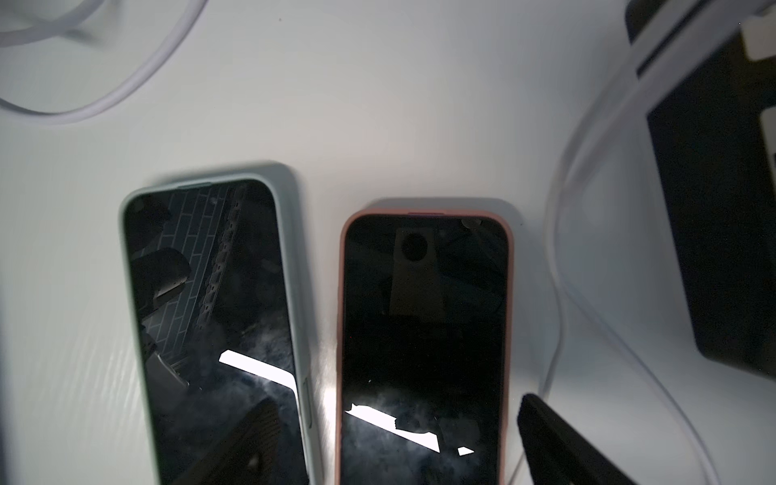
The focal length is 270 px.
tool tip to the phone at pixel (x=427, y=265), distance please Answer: About 5.2 cm
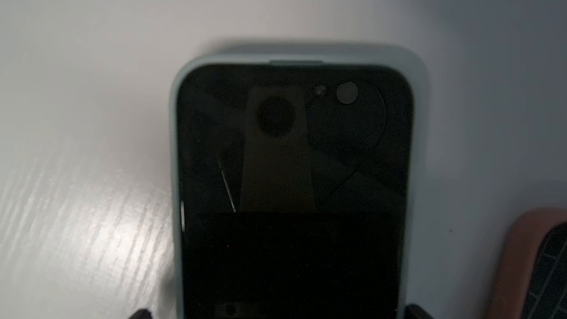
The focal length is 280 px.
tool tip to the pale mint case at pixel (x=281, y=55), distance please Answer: About 8.1 cm
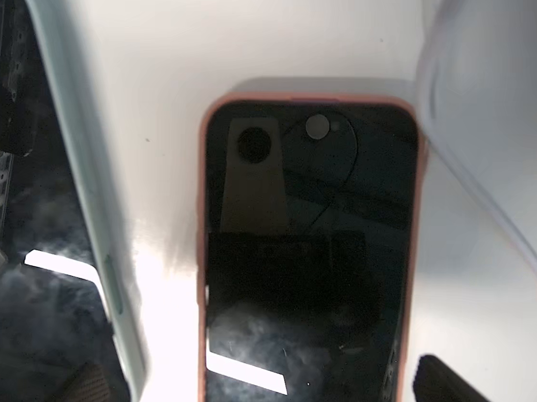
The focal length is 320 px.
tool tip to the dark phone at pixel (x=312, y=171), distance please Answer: About 6.0 cm
